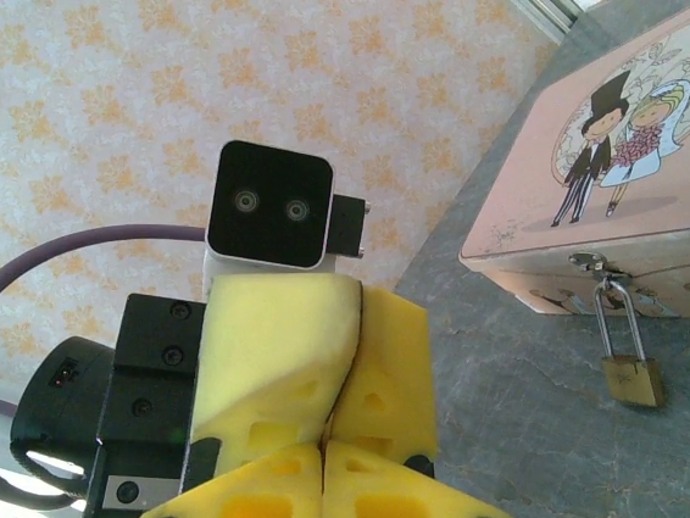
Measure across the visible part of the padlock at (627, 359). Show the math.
Actual size ≈ 7.2 cm
Edge pixels: (602, 282), (643, 405)
Apparent size = √((643 - 602)² + (405 - 282)²) = 130 px
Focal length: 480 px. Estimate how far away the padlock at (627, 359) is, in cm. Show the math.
Depth = focal length · actual size / apparent size = 480 · 7.2 / 130 = 26.6 cm
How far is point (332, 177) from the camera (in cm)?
17.3
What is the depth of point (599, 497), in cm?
26.9
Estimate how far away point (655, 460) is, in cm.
25.4
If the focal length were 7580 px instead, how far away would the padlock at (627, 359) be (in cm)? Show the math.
Depth = focal length · actual size / apparent size = 7580 · 7.2 / 130 = 419.8 cm
